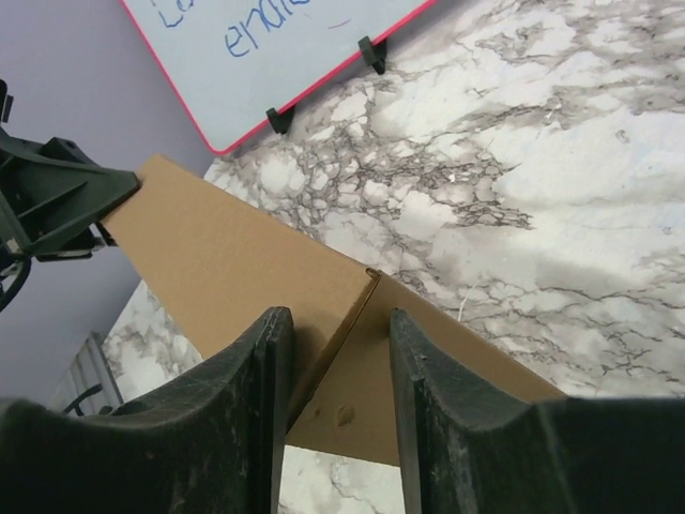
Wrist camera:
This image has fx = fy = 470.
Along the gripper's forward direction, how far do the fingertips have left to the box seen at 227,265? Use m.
0.04 metres forward.
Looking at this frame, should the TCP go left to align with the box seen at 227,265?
Yes.
